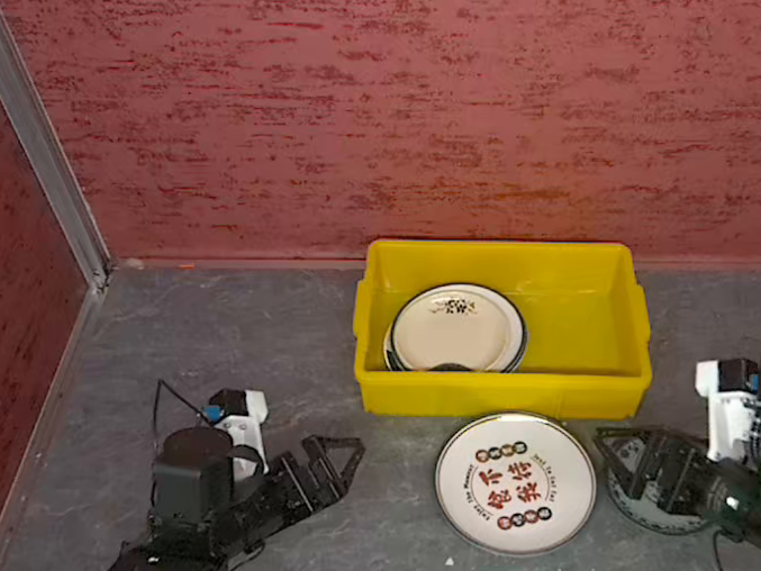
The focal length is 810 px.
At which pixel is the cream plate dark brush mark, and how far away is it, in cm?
(440, 326), 111.2 cm
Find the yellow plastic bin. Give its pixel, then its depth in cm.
(588, 325), 115.0 cm
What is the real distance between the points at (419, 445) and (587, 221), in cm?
43.8
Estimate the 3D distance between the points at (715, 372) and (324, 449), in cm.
36.9
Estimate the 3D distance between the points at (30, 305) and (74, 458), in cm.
22.2
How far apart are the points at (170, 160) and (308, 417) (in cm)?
41.2
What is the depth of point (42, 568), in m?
0.931
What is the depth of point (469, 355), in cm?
107.9
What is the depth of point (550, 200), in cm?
118.9
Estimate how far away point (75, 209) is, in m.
1.174
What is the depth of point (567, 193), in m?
1.180
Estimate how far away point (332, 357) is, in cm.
113.8
